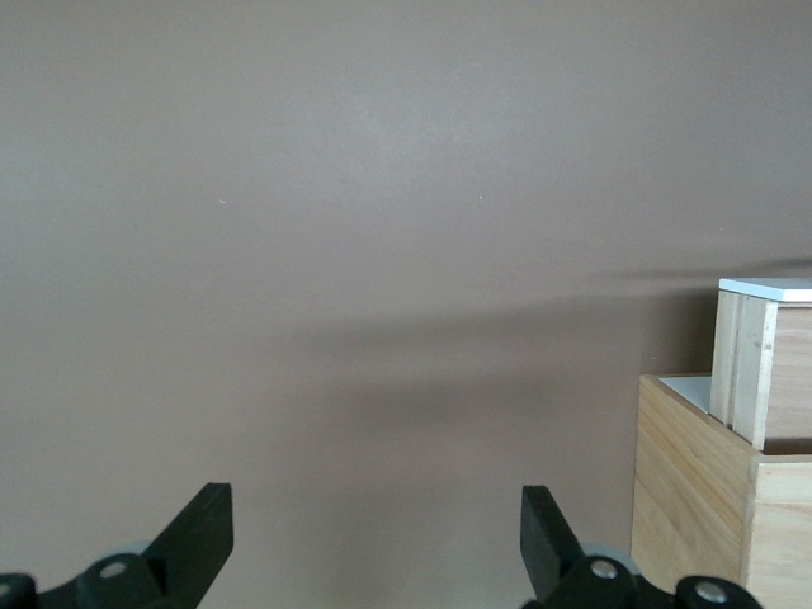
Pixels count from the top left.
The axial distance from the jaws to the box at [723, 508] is 23.3 cm.
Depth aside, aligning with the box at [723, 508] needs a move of 27.2 cm right and 12.4 cm down.
